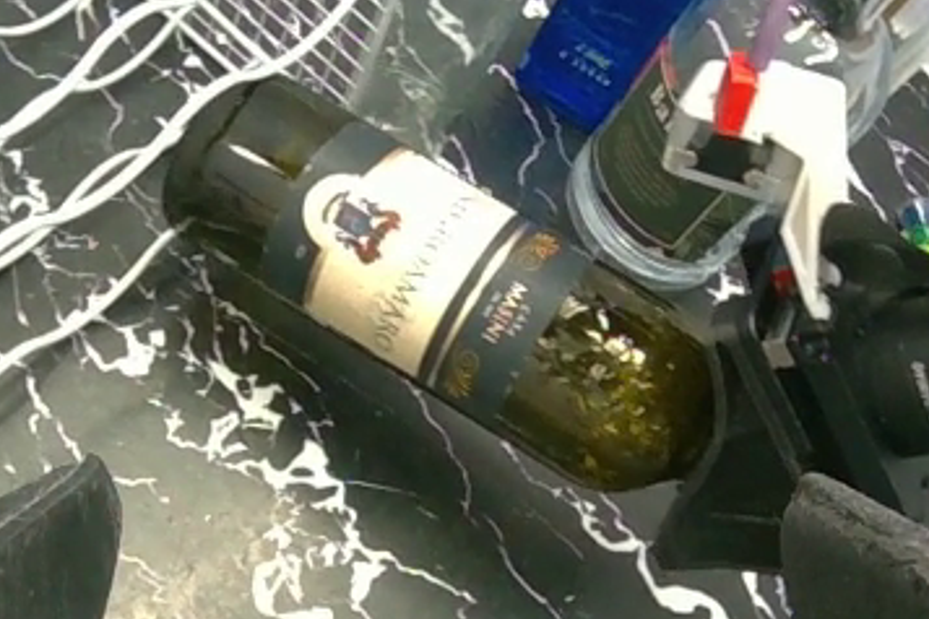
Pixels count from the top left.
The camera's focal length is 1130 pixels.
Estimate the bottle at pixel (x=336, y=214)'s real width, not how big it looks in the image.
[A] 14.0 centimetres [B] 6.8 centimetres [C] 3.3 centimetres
[B] 6.8 centimetres
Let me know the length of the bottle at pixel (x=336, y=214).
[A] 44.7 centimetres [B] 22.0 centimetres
[B] 22.0 centimetres
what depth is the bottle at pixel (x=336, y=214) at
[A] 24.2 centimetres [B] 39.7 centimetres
[B] 39.7 centimetres
